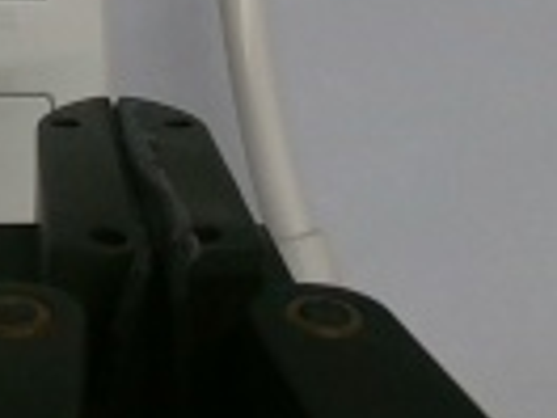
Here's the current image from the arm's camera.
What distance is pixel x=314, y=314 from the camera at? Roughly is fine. Roughly 0.08 m from the viewpoint.
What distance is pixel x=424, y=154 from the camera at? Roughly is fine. Roughly 0.18 m from the viewpoint.
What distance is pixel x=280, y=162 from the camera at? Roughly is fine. Roughly 0.15 m from the viewpoint.
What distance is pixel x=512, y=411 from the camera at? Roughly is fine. Roughly 0.19 m from the viewpoint.
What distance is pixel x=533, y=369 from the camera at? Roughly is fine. Roughly 0.19 m from the viewpoint.
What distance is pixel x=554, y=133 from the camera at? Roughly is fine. Roughly 0.20 m from the viewpoint.
